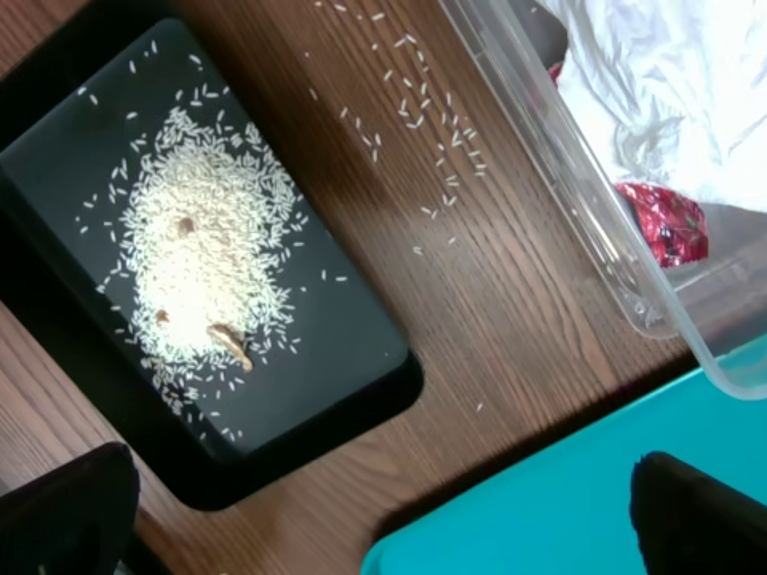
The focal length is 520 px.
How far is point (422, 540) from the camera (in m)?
0.38
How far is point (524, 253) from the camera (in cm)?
31.6
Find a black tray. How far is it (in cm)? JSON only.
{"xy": [352, 360], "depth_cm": 34.1}
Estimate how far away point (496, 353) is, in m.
0.34
